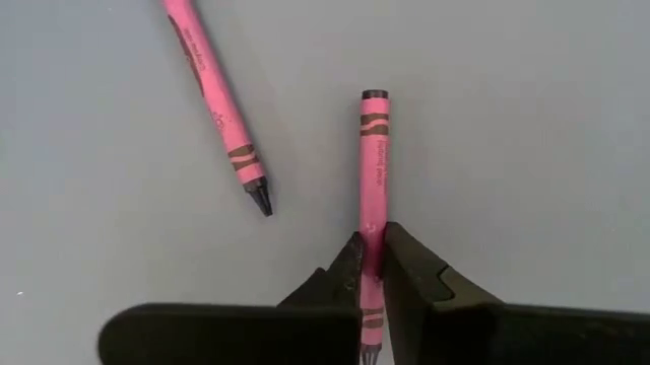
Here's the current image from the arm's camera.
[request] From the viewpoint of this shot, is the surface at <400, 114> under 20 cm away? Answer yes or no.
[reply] yes
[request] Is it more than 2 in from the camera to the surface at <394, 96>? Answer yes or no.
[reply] yes
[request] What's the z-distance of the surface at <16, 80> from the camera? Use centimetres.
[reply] 11.4 cm
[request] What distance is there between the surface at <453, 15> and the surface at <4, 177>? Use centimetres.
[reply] 16.4 cm
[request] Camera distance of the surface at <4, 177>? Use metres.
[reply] 0.117 m
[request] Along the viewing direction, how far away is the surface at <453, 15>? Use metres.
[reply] 0.101 m
